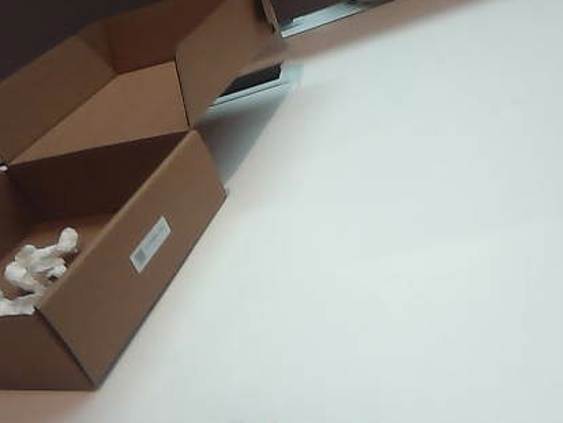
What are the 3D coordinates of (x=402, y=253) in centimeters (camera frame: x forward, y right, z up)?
(34.5, 6.8, -2.3)

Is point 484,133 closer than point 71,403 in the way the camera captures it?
No

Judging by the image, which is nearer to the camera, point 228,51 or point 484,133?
point 484,133

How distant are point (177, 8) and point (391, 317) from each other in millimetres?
430

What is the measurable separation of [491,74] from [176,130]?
24.8cm

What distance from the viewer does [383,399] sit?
10.59 inches

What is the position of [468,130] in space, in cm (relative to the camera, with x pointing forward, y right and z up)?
(42.6, 13.0, 5.7)

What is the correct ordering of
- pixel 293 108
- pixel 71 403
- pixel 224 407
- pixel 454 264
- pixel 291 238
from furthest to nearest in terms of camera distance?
pixel 293 108, pixel 291 238, pixel 71 403, pixel 454 264, pixel 224 407

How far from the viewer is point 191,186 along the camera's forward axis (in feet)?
1.437

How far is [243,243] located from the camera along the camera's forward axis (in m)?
0.415

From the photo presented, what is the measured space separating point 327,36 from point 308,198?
33.8 centimetres

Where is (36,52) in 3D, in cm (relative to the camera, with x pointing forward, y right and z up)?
(78.9, -30.4, 19.7)

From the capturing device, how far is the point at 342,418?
10.60 inches

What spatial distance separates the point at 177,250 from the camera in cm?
41.8

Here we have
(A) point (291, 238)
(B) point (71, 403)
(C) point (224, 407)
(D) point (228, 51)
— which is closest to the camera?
(C) point (224, 407)

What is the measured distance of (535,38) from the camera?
1.651 feet

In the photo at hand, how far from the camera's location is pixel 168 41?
0.636 m

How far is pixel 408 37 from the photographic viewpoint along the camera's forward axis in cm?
61.1

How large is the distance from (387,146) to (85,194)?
253 millimetres

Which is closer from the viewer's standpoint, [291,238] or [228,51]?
[291,238]

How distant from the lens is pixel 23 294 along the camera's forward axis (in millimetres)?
466

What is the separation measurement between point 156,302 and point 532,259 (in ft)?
0.743

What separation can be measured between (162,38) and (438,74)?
0.285 m
